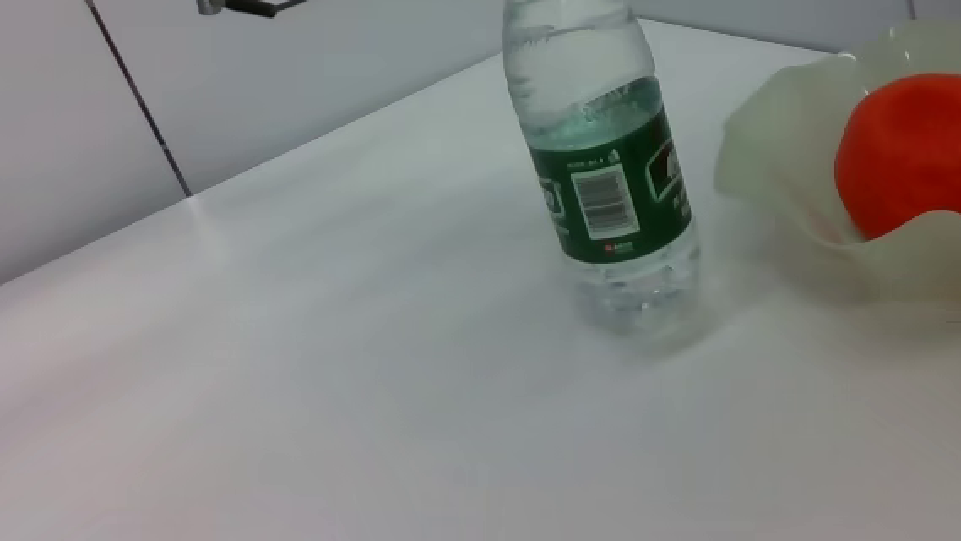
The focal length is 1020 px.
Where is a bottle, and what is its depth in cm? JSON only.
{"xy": [576, 49], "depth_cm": 40.4}
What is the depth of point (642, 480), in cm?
37.7
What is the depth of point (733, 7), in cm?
77.1
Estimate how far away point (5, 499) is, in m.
0.499
